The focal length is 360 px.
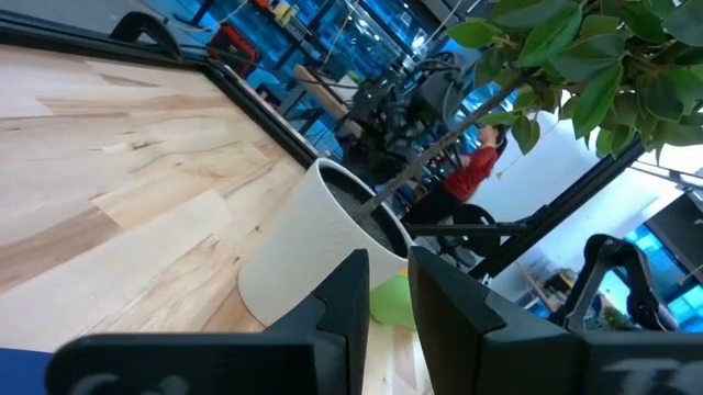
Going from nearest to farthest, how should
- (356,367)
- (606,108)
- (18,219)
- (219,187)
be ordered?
(356,367) < (606,108) < (18,219) < (219,187)

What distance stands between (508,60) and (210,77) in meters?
0.636

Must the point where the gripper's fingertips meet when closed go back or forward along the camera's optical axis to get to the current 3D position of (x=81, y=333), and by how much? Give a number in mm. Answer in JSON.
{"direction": "forward", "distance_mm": 103}

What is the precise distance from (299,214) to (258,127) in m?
0.477

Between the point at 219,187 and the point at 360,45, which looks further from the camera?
the point at 360,45

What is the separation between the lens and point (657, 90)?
0.708ft

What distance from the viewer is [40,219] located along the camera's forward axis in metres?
0.245

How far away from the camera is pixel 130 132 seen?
39.4cm

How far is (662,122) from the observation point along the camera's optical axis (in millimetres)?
237

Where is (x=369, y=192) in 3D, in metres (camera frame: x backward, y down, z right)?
(-0.386, -0.009, 0.016)

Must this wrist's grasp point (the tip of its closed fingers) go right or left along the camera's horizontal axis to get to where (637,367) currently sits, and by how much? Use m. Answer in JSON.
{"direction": "right", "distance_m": 0.018}

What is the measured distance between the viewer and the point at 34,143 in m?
0.289

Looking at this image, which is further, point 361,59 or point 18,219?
point 361,59

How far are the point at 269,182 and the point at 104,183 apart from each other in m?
0.271

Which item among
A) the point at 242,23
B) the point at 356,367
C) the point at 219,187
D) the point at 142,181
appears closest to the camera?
the point at 356,367

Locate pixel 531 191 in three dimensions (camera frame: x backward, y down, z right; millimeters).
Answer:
(-3557, -95, 1768)

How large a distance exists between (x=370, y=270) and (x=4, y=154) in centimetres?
29.0

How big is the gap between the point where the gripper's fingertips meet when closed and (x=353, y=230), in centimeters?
16.7

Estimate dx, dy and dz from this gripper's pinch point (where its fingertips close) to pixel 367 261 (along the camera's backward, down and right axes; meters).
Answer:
(0.010, -0.002, -0.007)

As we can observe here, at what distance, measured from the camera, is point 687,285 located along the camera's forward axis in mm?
3616

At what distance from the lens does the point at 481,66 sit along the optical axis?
0.258m

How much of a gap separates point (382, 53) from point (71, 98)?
11.504 ft

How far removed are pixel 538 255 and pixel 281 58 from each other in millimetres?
3386

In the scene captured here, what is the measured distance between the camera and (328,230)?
283mm

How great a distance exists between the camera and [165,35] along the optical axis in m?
0.596

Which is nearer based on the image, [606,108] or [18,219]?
[606,108]

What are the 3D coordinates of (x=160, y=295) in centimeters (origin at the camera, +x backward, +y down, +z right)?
(-27.2, 7.3, -14.9)
